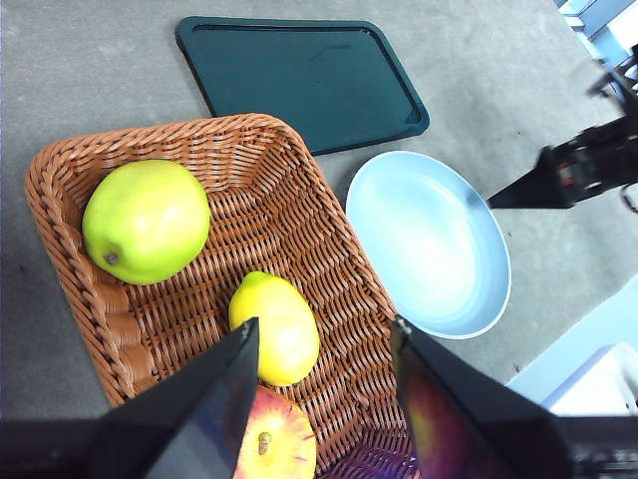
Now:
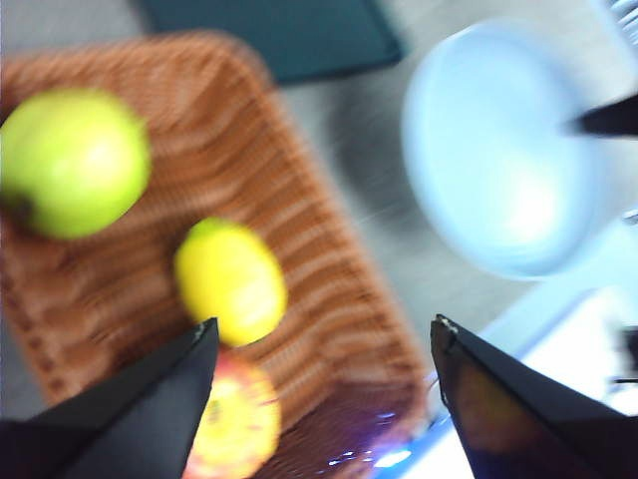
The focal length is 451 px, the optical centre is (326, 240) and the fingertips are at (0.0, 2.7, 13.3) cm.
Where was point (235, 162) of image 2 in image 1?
[281, 218]
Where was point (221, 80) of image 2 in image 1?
[277, 145]
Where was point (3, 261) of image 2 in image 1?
[91, 301]
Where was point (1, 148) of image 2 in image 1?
[95, 206]
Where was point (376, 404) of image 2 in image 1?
[399, 449]
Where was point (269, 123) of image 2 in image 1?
[316, 182]
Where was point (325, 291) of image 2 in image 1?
[356, 339]
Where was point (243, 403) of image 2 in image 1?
[291, 435]
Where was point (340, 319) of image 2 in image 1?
[369, 367]
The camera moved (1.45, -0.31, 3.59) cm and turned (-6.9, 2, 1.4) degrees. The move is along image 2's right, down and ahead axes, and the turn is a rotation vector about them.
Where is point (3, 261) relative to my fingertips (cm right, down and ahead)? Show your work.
Match in image 1: (91, 301)
Lens distortion: small
With the camera's turn undone = (91, 301) rotated by (6.9, -2, -1.4) degrees = (74, 253)
Shift in x = 74 - 3 = 71 px
Pixels from centre = 74 - 326 = -252 px
Depth = (focal length * move right - pixels from centre * move ahead) / shift = (451 * 1.45 - (-252) * 3.59) / 71 = (653.95 - (-904.68)) / 71 = 1558.63 / 71 = 22.0 cm
Right of the camera ~ -15.6 cm
Down from the camera ~ 1.1 cm
From the fingertips = (right, down, depth) - fingertips = (-15.6, 1.1, 22.0) - (0.0, 2.7, 13.3) = (-15.6, -1.6, 8.7) cm
Between the fingers? no
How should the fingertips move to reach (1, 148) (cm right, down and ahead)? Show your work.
Match in image 1: (95, 206)
Lens distortion: small
With the camera's turn undone = (95, 206) rotated by (6.9, -2, -1.4) degrees = (69, 156)
Shift in x = 69 - 1 = 68 px
Pixels from centre = 69 - 326 = -257 px
Depth = (focal length * move right - pixels from centre * move ahead) / shift = (451 * 1.45 - (-257) * 3.59) / 68 = (653.95 - (-922.63)) / 68 = 1576.58 / 68 = 23.2 cm
Right of the camera = (x - centre x) * depth / focal length = (1 - 326) * 23.2 / 451 = -16.7 cm
Down from the camera = (y - centre y) * depth / focal length = (148 - 240) * 23.2 / 451 = -4.7 cm
From the fingertips = (right, down, depth) - fingertips = (-16.7, -4.7, 23.2) - (0.0, 2.7, 13.3) = (-16.7, -7.4, 9.9) cm
Between the fingers? no
